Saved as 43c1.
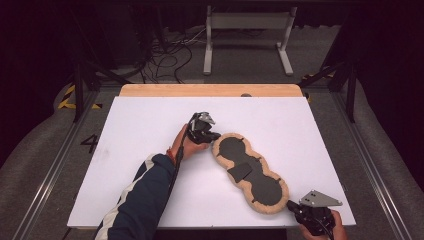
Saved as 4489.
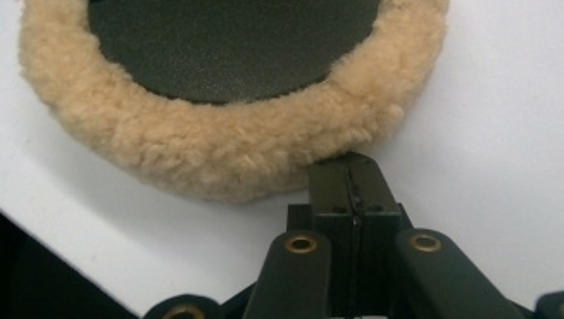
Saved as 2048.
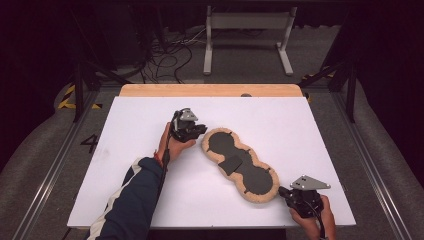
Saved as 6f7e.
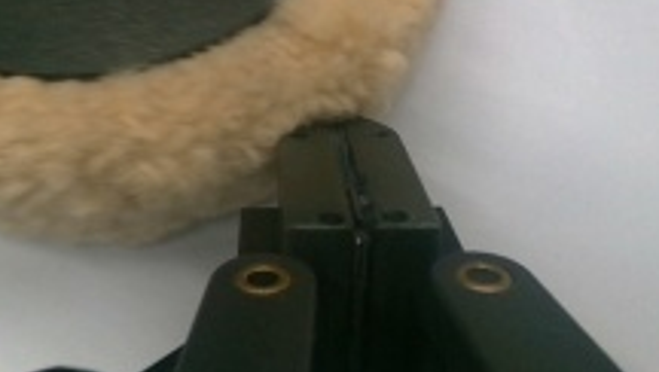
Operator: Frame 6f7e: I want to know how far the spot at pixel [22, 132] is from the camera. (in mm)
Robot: approximately 102 mm
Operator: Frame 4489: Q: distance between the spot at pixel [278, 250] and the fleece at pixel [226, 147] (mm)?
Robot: approximately 35 mm
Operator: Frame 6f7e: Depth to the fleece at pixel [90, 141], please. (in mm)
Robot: approximately 104 mm
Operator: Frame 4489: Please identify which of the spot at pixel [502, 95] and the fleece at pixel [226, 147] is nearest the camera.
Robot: the fleece at pixel [226, 147]
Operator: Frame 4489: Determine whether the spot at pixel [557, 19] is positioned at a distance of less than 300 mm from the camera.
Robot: yes
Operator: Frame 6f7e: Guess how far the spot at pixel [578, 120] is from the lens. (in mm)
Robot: approximately 137 mm
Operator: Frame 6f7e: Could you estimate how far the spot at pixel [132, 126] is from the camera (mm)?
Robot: approximately 100 mm
